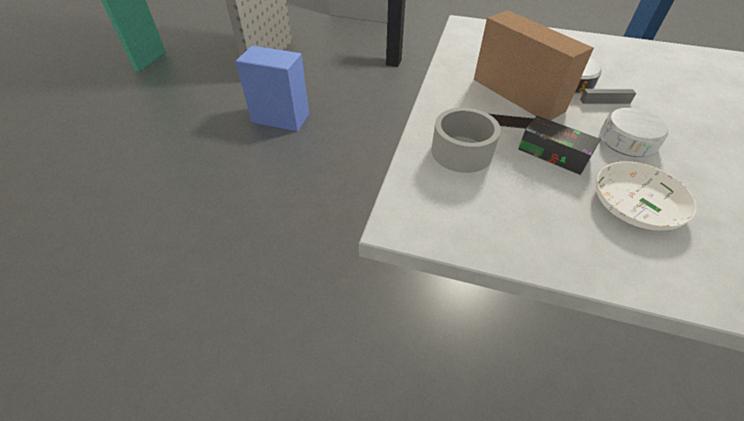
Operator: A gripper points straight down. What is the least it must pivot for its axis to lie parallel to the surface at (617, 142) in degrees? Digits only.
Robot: 0
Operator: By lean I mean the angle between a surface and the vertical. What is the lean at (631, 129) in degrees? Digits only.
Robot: 89
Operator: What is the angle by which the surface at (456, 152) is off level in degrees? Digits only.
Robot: 90
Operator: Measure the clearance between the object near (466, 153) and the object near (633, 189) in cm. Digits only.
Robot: 13.8
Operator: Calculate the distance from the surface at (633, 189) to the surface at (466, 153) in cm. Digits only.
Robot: 23.3
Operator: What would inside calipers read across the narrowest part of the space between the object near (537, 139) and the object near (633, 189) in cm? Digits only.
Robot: 1.9
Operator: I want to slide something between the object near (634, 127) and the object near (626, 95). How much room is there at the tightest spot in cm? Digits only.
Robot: 5.9
